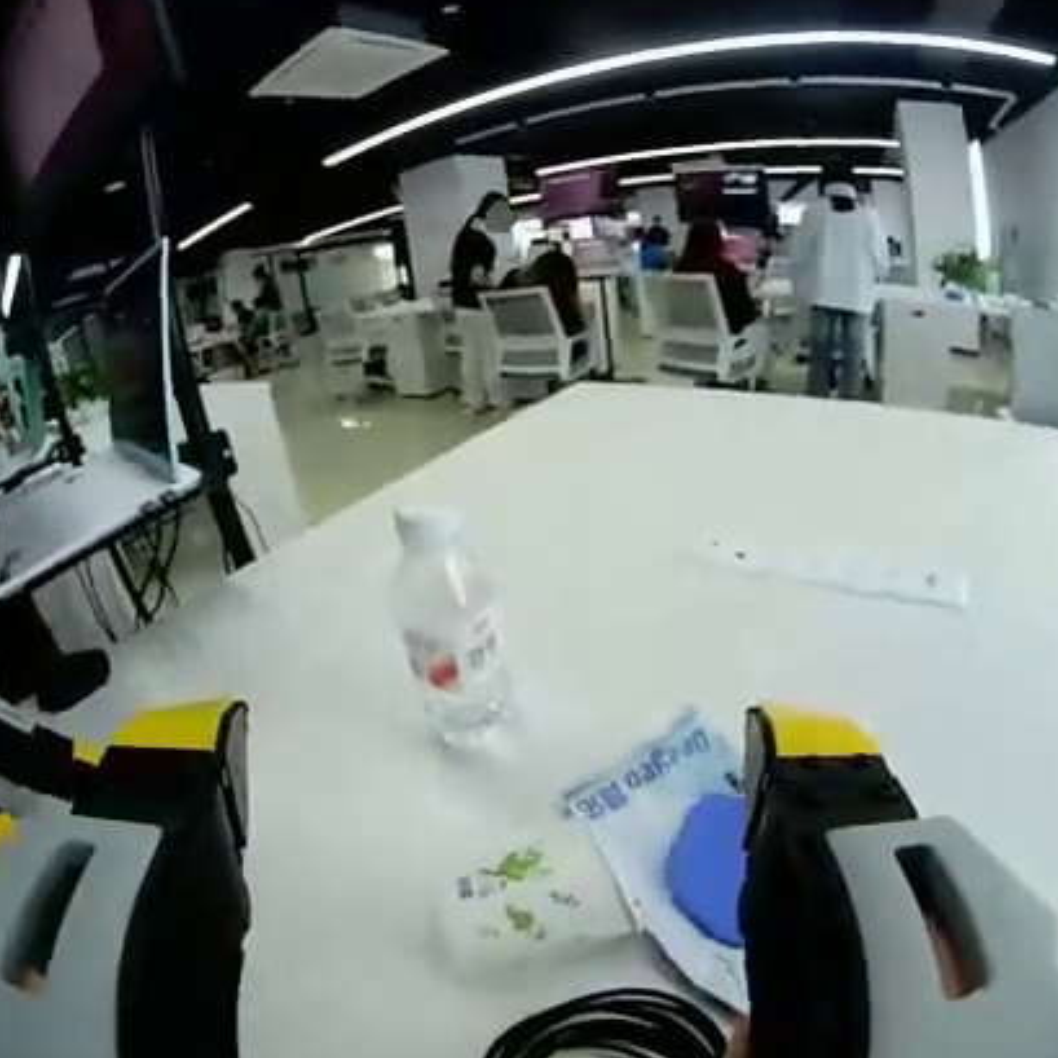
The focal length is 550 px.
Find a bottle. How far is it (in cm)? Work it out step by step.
Position in the image: (441, 591)
Edge pixels: (403, 634), (494, 617)
Size in pixels = sqrt((494 - 403)**2 + (634 - 617)**2) = 93 px
Real size ~ 5.3 cm
Distance = focal length * real size / size in pixels = 550 * 5.3 / 93 = 31.3 cm
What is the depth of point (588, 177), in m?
3.131
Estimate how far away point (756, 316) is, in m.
2.485
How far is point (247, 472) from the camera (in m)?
1.993
